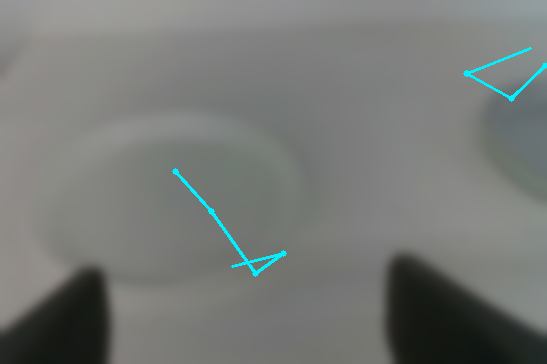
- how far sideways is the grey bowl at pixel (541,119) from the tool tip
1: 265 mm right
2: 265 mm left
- 1
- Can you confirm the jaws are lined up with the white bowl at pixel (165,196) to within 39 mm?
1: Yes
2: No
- 2
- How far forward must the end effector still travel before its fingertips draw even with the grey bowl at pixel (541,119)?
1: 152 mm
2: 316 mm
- 2
